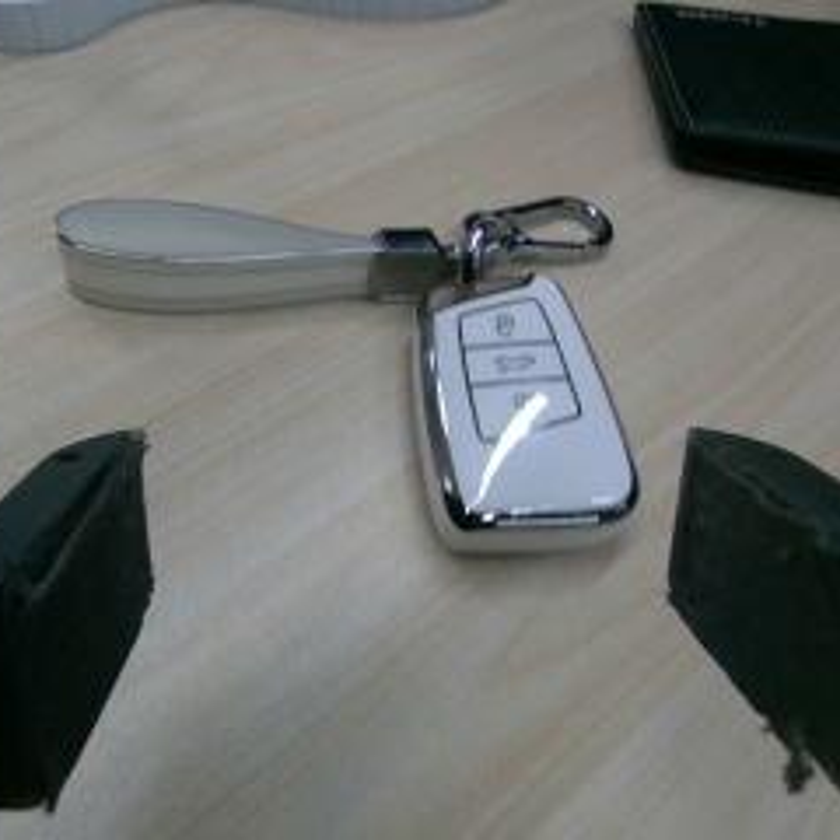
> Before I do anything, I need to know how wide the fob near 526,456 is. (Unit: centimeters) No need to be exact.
4 centimeters
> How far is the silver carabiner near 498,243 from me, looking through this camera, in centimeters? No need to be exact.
20 centimeters
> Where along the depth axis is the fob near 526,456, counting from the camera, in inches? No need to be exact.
6 inches
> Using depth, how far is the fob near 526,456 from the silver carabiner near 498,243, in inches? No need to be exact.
3 inches
